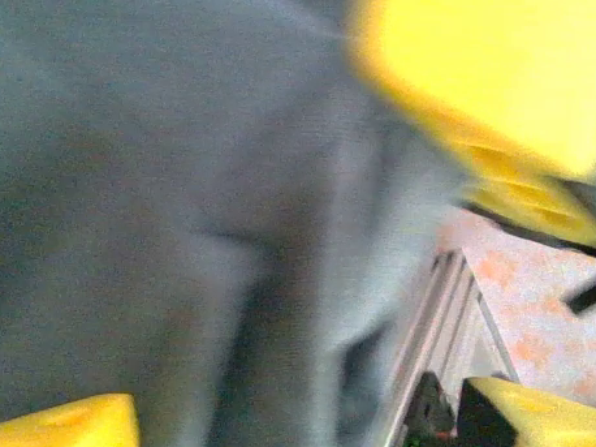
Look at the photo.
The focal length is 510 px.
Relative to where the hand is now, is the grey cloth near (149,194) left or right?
Left
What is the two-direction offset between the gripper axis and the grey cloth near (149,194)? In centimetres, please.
Left 2.4 centimetres, up 3.9 centimetres
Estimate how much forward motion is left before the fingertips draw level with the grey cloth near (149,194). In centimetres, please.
0.6 centimetres
